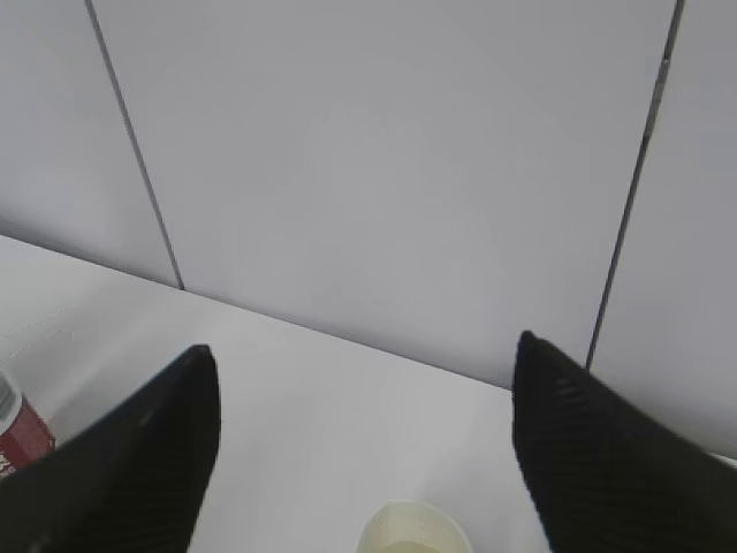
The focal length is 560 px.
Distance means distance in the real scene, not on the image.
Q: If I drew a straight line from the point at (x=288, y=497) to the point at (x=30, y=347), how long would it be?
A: It's about 12.4 inches.
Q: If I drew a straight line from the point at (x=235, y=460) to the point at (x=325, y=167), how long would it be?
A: It's about 9.3 inches.
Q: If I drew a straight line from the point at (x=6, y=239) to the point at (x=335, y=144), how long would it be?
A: It's about 20.3 inches.
